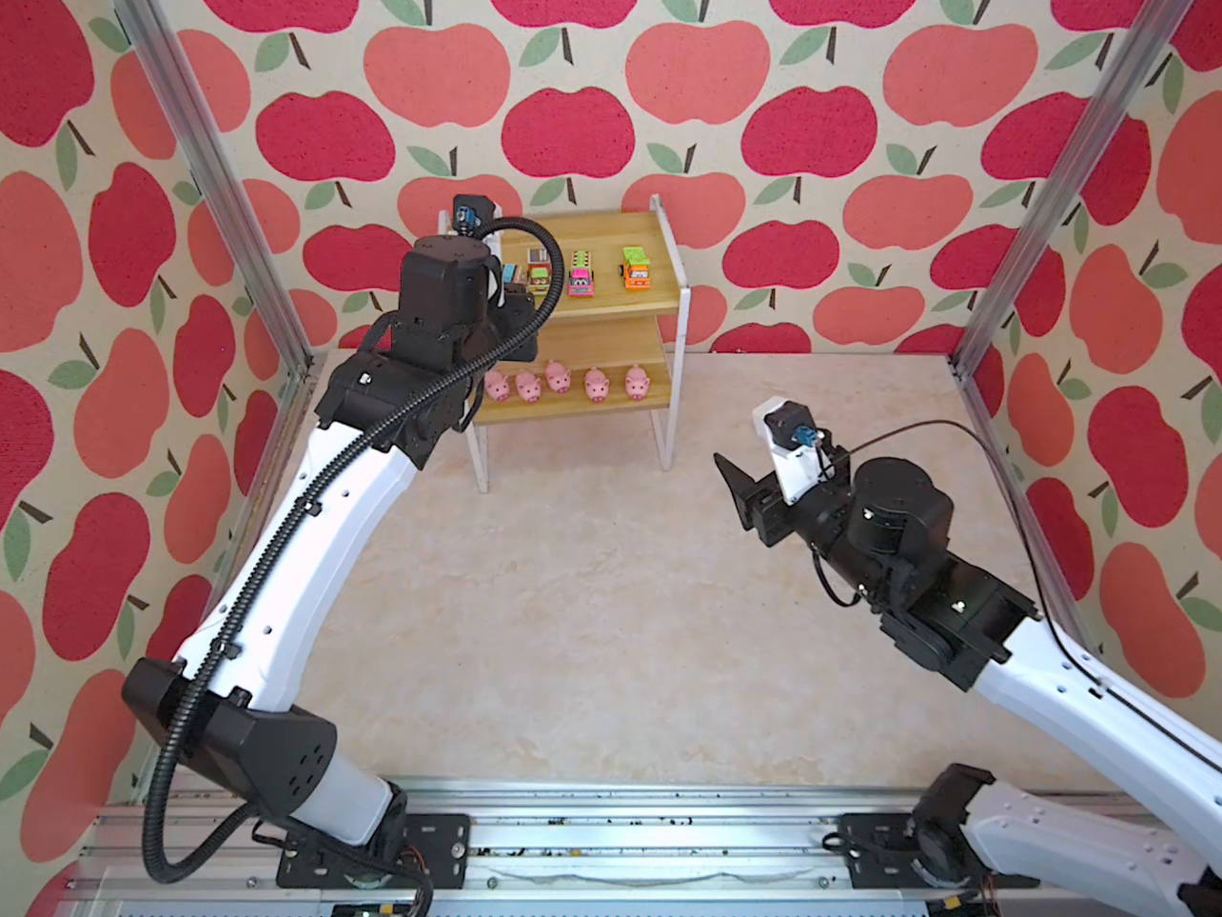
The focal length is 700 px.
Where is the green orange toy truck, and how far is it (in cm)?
(635, 270), 83.4 cm
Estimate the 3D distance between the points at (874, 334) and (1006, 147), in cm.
36.2
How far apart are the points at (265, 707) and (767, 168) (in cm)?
90.8
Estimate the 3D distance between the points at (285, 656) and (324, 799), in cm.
19.8
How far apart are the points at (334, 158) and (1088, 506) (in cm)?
116.1
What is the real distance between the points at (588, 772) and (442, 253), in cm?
62.0
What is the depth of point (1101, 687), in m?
0.470
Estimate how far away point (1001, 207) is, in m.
1.044
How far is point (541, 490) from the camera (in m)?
1.063
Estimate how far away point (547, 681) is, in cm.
87.9
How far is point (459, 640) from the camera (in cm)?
90.8
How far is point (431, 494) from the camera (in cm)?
105.4
